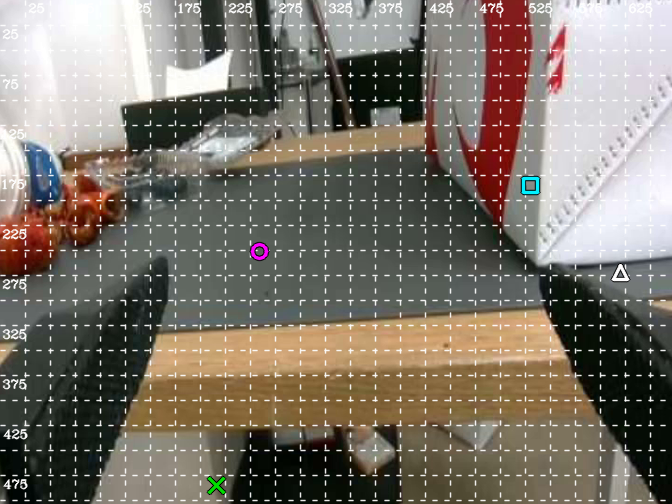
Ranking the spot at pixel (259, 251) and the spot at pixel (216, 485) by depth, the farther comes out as the spot at pixel (216, 485).
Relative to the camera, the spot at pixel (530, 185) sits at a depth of 24.3 cm.
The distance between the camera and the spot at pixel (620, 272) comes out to 23.5 cm.
